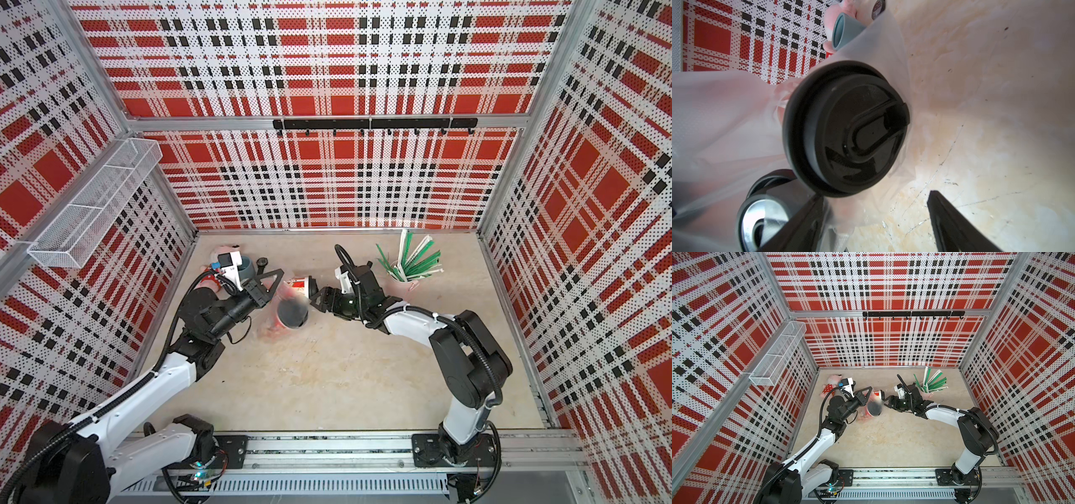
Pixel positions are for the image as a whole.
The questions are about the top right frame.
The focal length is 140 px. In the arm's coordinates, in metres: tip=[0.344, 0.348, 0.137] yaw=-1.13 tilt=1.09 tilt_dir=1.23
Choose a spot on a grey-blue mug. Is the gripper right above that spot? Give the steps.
Grey-blue mug: pixel (844, 33)
Spot straight below the gripper: (961, 184)
Offset right in the image ~ -0.166 m
Offset up in the image ~ 0.272 m
Image right, in the arm's axes = (cos(yaw), sin(yaw)) = (cos(-1.13), sin(-1.13)) = (0.427, -0.904)
Image up, in the arm's axes = (-sin(yaw), cos(yaw)) = (0.904, 0.427)
Move = offset right * image right + offset up * image up = -0.166 * (0.427, -0.904) + 0.272 * (0.904, 0.427) = (0.175, 0.266) m
Target = tip + move = (0.344, 0.348) + (0.175, 0.266) = (0.519, 0.614) m
Distance to move = sqrt(0.175**2 + 0.266**2) = 0.318 m
Lined up (within 0.02 m)? 0.318 >= 0.02, so no
